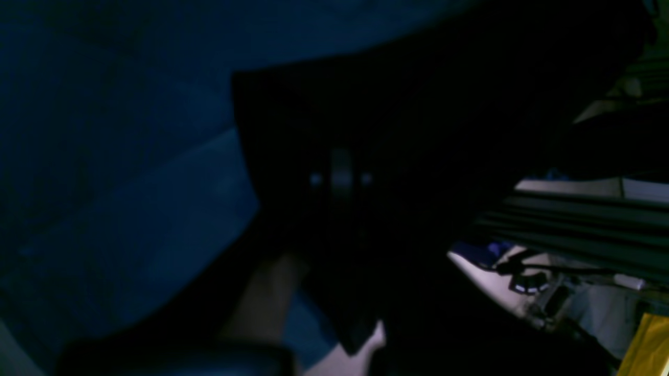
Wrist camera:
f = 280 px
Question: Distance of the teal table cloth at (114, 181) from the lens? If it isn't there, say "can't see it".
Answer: 5.8 in.

